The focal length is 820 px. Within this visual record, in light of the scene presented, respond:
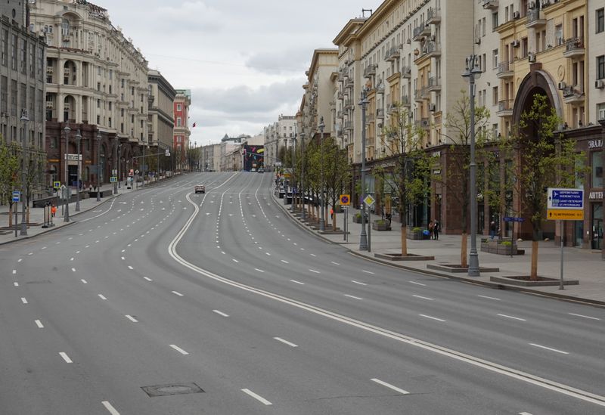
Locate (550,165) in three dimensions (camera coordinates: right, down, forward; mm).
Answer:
(10168, -1733, 33375)

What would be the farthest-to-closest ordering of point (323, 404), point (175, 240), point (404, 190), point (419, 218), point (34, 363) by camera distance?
point (419, 218)
point (175, 240)
point (404, 190)
point (34, 363)
point (323, 404)

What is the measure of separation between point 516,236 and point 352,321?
39.5 meters

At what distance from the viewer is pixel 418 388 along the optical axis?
12852 millimetres

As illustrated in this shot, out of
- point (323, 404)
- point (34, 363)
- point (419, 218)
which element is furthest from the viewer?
point (419, 218)

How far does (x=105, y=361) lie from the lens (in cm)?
1512

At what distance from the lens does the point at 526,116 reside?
38688mm

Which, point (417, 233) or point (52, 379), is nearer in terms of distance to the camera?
point (52, 379)

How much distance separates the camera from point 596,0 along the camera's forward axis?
46.1 metres

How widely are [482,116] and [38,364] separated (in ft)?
96.0

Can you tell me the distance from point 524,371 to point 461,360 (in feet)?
4.38

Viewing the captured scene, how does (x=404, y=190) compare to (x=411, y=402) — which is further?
(x=404, y=190)

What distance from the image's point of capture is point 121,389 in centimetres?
1280

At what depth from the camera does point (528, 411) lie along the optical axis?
37.1ft

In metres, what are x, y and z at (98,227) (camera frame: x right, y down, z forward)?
(-17.39, 1.68, 69.56)

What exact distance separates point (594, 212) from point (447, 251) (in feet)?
28.4

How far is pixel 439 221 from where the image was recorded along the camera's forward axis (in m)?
67.4

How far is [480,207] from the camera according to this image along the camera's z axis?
206 feet

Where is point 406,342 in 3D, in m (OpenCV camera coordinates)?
(2.20, 2.86, 17.22)

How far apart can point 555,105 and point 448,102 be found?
628 inches

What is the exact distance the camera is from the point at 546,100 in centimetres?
5169

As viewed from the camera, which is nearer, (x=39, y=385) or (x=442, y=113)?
(x=39, y=385)

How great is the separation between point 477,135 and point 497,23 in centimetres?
2137
